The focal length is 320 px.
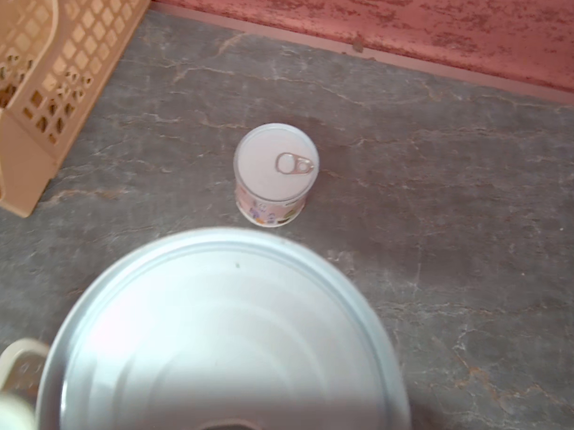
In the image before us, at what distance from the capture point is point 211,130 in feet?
1.205

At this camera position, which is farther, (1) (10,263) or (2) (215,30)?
(2) (215,30)

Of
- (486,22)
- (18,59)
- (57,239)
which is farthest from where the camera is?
(486,22)

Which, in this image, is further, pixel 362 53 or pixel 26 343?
pixel 362 53

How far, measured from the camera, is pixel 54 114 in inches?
11.90

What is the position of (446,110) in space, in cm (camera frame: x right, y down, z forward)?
(17.2, -10.8, 41.1)

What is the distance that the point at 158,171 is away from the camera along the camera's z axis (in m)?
0.341

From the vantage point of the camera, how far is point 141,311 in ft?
0.187

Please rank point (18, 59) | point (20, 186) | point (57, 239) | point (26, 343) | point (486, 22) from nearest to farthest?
point (26, 343) → point (20, 186) → point (57, 239) → point (18, 59) → point (486, 22)

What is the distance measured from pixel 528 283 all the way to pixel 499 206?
0.074 m

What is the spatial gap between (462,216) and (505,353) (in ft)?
0.404

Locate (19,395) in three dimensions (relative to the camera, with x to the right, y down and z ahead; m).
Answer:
(-0.139, 0.088, 0.136)

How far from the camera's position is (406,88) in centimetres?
41.7

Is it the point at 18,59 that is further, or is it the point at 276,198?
the point at 18,59

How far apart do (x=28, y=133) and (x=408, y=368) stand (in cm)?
41.5

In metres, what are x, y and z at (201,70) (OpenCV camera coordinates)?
(-0.109, -0.169, 0.395)

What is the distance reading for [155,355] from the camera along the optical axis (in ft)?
0.187

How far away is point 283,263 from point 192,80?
382 mm

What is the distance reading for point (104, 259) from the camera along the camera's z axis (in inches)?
11.73

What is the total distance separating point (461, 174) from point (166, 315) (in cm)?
38.8

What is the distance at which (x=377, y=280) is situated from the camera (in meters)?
0.332

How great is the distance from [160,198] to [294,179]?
5.84 inches

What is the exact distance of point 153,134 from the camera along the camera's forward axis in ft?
1.167
